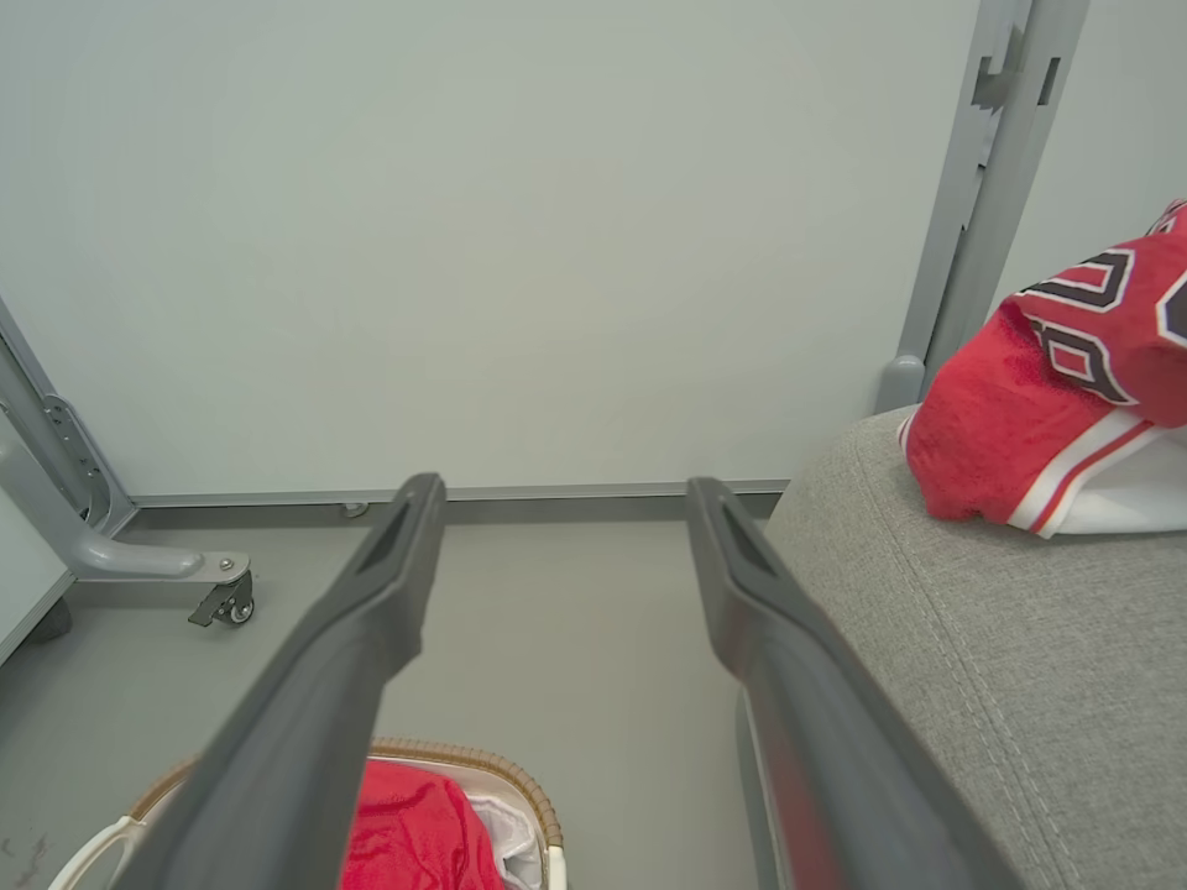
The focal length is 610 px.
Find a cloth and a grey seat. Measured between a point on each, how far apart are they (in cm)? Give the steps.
Cloth: at (1129, 409), depth ≈ 23.0 cm
Grey seat: at (1102, 669), depth ≈ 21.0 cm
Difference in the image plane ≈ 9.9 cm
Depth difference = 23.0 - 21.0 = 2.0 cm
Straight-line distance = √(difference in the image plane² + depth difference²) = √(9.9² + 2.0²) = 10.1 cm
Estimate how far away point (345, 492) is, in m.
0.78
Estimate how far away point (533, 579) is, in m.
0.73
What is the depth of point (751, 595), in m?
0.08
